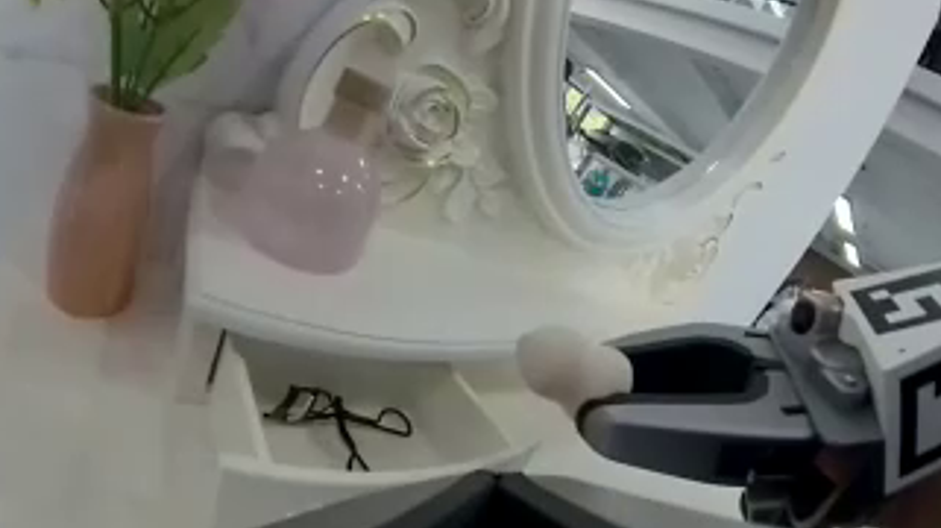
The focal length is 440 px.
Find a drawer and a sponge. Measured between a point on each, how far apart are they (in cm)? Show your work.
Drawer: at (370, 462), depth ≈ 24.7 cm
Sponge: at (558, 368), depth ≈ 19.3 cm
Gap across the image ≈ 12.3 cm
Depth gap = 24.7 − 19.3 = 5.4 cm
Total distance = √(gap across the image² + depth gap²) = √(12.3² + 5.4²) = 13.4 cm
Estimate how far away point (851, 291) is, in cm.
18.5
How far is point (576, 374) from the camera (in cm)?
19.3
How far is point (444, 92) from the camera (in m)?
0.287
